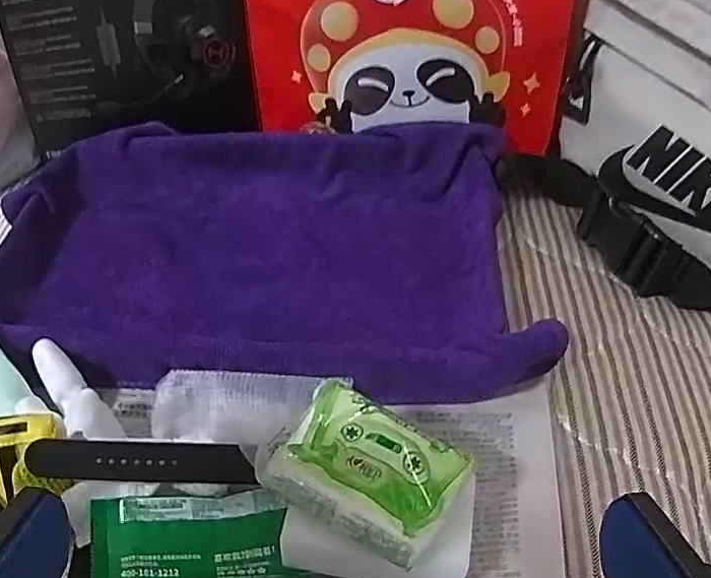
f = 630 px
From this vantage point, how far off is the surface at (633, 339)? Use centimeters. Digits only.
36.1
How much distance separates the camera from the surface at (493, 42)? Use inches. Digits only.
15.9
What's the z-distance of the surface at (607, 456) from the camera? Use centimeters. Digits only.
30.6
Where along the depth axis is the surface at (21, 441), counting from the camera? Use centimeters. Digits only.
27.5
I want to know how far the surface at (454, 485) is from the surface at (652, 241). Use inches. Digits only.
9.0
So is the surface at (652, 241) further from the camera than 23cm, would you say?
Yes.
